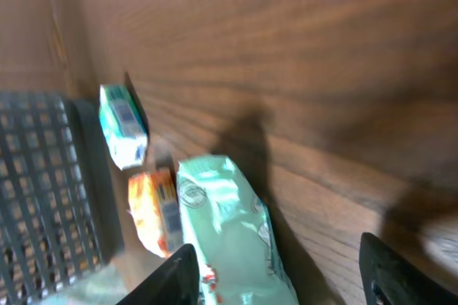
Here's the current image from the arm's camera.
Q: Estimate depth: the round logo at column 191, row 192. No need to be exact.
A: The round logo at column 191, row 192 is at a depth of 0.14 m.
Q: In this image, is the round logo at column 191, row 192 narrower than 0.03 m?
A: yes
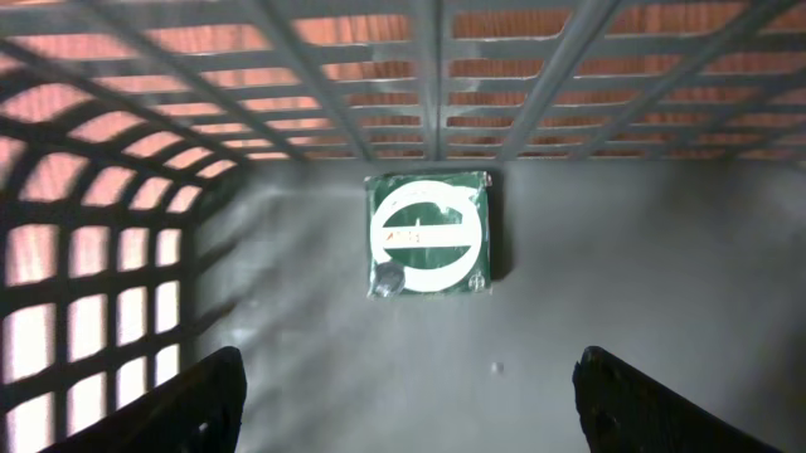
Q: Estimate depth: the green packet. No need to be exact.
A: The green packet is at a depth of 0.22 m.
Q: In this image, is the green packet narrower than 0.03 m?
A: no
